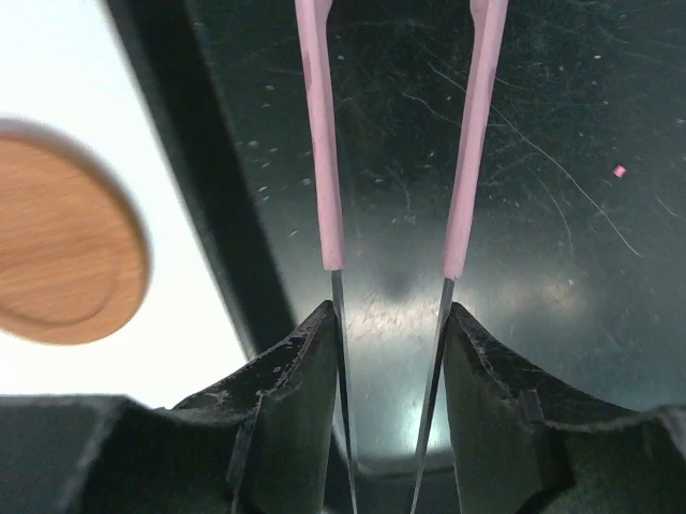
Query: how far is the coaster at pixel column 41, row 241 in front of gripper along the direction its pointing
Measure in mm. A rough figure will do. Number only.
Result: 38
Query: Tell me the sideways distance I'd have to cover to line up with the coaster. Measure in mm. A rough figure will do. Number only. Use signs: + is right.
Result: -139
